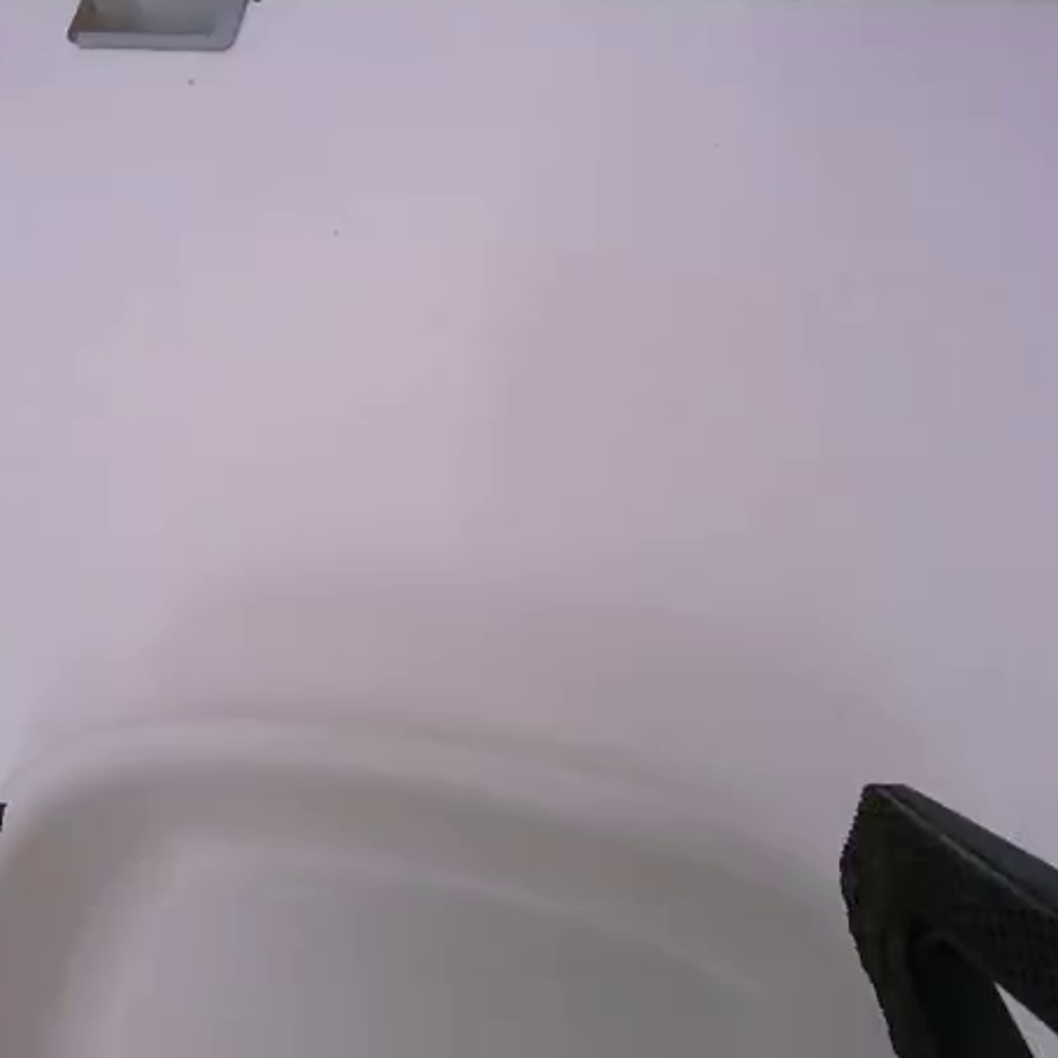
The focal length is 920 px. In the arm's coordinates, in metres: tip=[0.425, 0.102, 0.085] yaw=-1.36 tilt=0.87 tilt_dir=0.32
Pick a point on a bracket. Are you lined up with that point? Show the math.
Bracket: at (161, 12)
Spot straight below the gripper: (490, 877)
Offset right in the picture ≈ -0.114 m
Offset up in the picture ≈ 0.304 m
Picture right, in the arm's axes = (cos(yaw), sin(yaw)) = (cos(-1.36), sin(-1.36)) = (0.209, -0.978)
Picture up, in the arm's axes = (-sin(yaw), cos(yaw)) = (0.978, 0.209)
Move = offset right × picture right + offset up × picture up = -0.114 × (0.209, -0.978) + 0.304 × (0.978, 0.209) = (0.273, 0.175) m
Goal = tip + move = (0.425, 0.102) + (0.273, 0.175) = (0.698, 0.277) m
Length of the move = √(0.273² + 0.175²) = 0.324 m
Lined up (within 0.02 m)? 0.324 ≥ 0.02, so no
